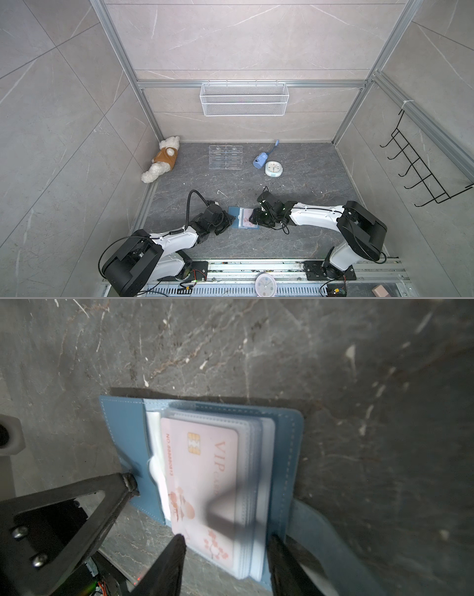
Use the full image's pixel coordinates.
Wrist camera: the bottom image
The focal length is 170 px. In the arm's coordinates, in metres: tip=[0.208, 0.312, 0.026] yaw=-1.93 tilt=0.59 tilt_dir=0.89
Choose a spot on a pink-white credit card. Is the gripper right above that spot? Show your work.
Pink-white credit card: pixel (200, 463)
Going straight down, the gripper lands at: (228, 538)
Gap right in the image: about -0.018 m
Gap up in the image: about 0.040 m
Image right, in the arm's axes = (cos(yaw), sin(yaw)) = (cos(-1.93), sin(-1.93)) = (-0.352, -0.936)
Image up, in the arm's axes = (-sin(yaw), cos(yaw)) = (0.936, -0.352)
Move = gap right * image right + gap up * image up = -0.018 * (-0.352, -0.936) + 0.040 * (0.936, -0.352) = (0.044, 0.003) m
Target = tip + move = (0.208, 0.312) + (0.044, 0.003) = (0.252, 0.315) m
Length of the move = sqrt(0.044^2 + 0.003^2) = 0.044 m
Lined up (within 0.02 m)? 0.044 >= 0.02, so no
